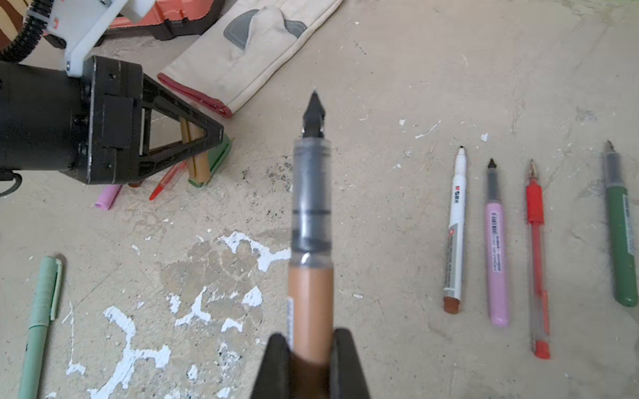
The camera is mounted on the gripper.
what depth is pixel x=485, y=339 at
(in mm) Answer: Estimated at 243 mm.
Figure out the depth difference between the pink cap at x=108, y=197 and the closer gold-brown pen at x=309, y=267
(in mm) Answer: Depth difference is 239 mm.
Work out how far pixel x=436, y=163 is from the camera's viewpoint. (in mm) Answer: Pixel x=436, y=163 sits about 311 mm away.
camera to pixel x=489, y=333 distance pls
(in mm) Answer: Close to 244 mm.
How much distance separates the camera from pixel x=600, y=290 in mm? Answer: I'd say 248 mm.
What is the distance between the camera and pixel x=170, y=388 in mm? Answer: Looks like 252 mm.
